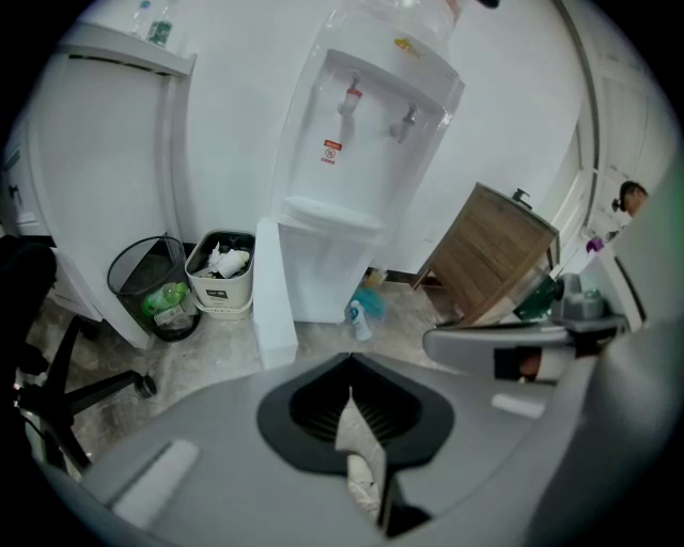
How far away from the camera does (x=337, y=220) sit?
315 millimetres

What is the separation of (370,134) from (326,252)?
0.291m

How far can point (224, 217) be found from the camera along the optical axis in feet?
1.585

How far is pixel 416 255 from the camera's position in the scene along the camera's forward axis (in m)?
0.888

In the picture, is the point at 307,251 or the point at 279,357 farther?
the point at 307,251

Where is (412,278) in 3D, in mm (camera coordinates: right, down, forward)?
(443, 29, 1014)

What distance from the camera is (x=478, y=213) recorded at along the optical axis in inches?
24.81

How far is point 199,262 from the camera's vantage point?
0.396 metres

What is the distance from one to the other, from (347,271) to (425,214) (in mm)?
509

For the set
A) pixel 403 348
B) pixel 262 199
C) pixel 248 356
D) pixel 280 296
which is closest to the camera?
pixel 280 296

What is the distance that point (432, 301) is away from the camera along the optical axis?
0.969 metres

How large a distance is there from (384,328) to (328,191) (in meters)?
0.609

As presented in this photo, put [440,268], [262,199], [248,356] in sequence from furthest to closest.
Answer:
[440,268] → [262,199] → [248,356]

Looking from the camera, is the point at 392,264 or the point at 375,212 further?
the point at 392,264

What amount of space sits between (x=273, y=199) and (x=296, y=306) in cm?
36.8

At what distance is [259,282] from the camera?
19.3 cm

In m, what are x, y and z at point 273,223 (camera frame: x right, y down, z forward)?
(-0.147, -0.103, 0.308)

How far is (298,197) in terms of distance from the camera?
0.304 m

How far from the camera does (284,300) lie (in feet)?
0.618

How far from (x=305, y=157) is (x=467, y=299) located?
0.868m

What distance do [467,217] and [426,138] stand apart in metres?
0.641

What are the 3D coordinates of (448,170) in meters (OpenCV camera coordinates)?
(0.447, -0.448, 0.555)
